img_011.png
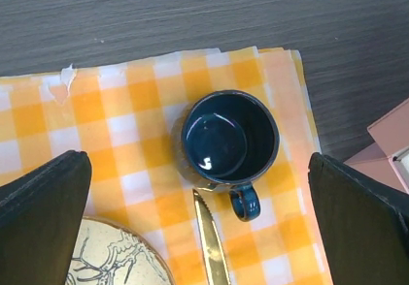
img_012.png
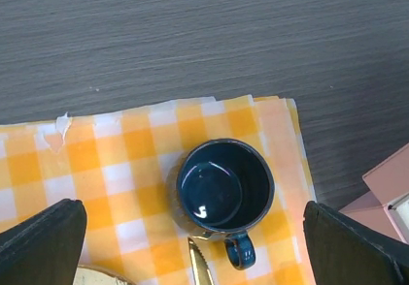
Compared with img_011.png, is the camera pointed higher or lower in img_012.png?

Higher.

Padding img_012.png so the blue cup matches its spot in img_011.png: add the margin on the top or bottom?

Bottom.

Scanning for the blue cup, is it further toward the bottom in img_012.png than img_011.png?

Yes.

